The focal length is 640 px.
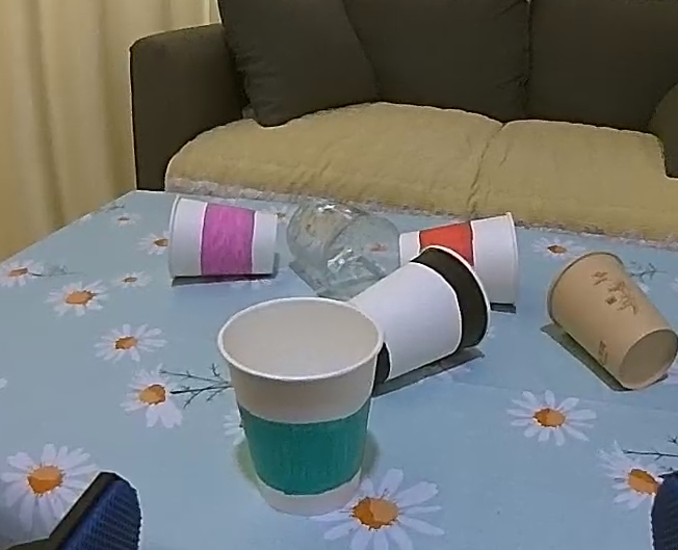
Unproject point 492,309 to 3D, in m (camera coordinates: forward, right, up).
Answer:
(0.506, 0.124, -0.027)

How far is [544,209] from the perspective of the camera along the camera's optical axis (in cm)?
93.6

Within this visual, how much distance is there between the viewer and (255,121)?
1.251 meters

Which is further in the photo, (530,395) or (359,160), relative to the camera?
(359,160)

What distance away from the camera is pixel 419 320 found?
39.4 centimetres

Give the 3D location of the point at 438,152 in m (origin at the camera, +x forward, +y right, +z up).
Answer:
(1.092, 0.171, 0.215)

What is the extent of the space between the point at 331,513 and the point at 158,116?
0.984 m

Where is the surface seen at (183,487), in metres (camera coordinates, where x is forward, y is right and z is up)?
(0.323, -0.085, -0.112)

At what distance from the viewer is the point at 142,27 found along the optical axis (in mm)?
1373

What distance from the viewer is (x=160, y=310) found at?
508mm

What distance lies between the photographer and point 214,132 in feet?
3.893

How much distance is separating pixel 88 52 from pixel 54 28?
0.382ft

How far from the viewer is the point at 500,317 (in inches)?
19.41

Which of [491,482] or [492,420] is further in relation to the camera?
[492,420]

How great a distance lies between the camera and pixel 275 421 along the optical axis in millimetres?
273

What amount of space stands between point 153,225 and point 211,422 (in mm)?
373

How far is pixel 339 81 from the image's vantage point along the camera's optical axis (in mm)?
1321

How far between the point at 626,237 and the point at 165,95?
2.739 ft

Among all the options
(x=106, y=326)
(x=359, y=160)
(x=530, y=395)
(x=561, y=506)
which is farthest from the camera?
(x=359, y=160)

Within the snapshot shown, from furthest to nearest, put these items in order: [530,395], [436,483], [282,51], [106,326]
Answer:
[282,51] > [106,326] > [530,395] > [436,483]

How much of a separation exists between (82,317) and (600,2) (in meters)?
1.281

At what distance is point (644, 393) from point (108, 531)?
0.383 meters

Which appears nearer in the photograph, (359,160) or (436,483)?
(436,483)
